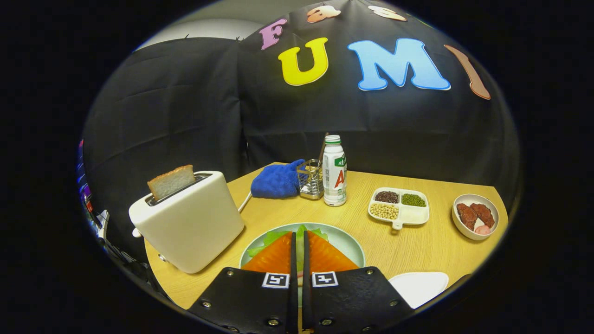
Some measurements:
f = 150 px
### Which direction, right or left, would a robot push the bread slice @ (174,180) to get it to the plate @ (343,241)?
Right

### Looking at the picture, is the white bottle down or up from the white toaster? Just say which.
Up

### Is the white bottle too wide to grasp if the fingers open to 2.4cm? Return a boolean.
True

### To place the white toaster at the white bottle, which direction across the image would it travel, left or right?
Right

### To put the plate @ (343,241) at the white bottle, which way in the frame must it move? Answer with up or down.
Up

